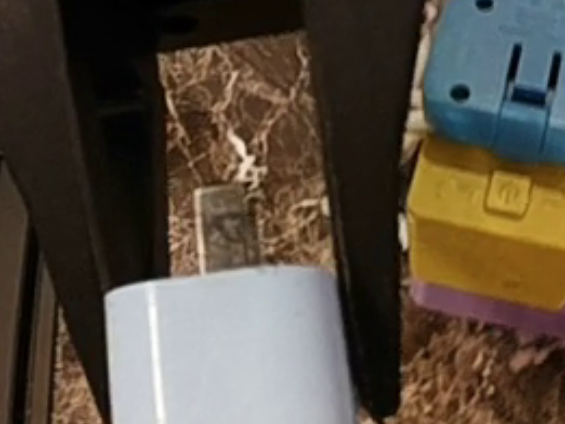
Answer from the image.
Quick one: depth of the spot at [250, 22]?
13.5 centimeters.

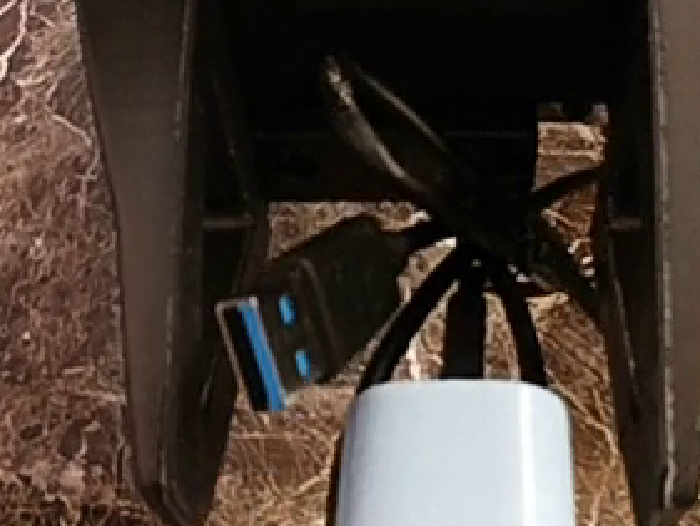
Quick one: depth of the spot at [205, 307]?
10.8 centimeters.

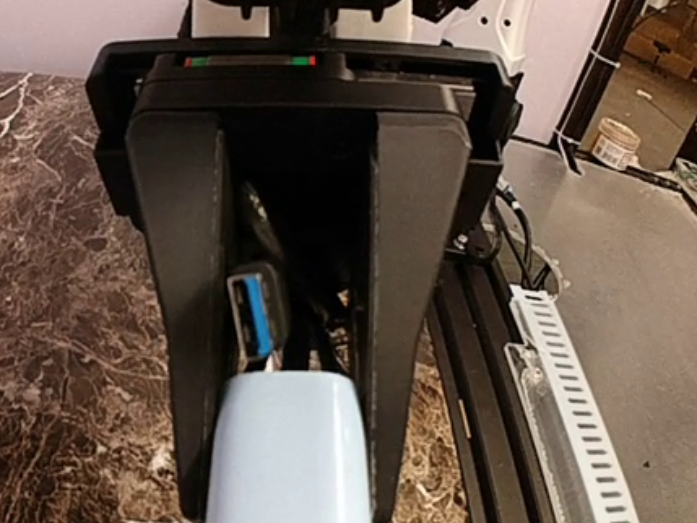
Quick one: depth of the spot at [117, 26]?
60.5 centimeters.

